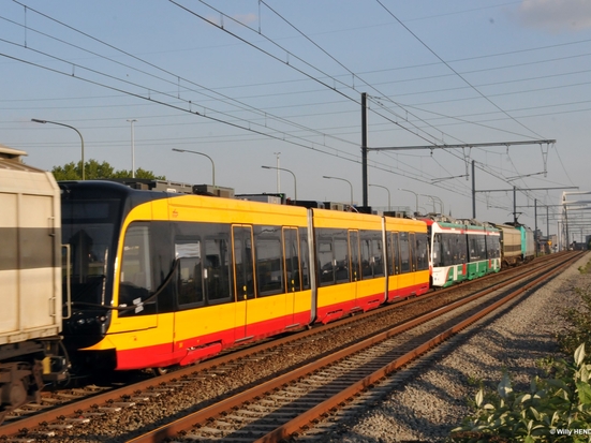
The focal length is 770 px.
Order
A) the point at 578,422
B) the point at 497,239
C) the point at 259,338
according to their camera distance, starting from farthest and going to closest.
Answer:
the point at 497,239 > the point at 259,338 > the point at 578,422

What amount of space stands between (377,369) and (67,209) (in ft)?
18.5

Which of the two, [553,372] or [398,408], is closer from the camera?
[398,408]

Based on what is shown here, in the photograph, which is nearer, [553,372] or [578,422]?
[578,422]

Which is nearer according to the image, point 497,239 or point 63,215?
point 63,215

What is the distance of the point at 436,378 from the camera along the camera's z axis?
1197cm

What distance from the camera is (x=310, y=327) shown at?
19.2 metres

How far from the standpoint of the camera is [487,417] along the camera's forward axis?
6104 mm

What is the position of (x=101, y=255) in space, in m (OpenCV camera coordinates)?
(-2.66, 0.47, 10.58)

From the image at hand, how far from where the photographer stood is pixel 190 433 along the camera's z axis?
8509 millimetres

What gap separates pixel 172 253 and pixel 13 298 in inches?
143

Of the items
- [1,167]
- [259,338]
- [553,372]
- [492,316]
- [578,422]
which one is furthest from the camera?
[492,316]

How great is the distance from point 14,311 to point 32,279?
1.49 ft

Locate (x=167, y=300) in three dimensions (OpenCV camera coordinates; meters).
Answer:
(-1.86, 1.16, 11.27)

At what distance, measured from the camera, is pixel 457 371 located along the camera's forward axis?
41.5ft

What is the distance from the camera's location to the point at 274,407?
393 inches

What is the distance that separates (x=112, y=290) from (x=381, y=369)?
4.44 meters

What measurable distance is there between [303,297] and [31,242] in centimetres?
877

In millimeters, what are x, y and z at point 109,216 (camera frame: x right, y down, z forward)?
(-2580, -74, 10752)

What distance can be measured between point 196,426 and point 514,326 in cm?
1216

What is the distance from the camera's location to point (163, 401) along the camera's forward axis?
10.2 meters

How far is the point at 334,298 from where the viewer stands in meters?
18.6

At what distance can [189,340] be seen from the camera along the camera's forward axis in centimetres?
1180
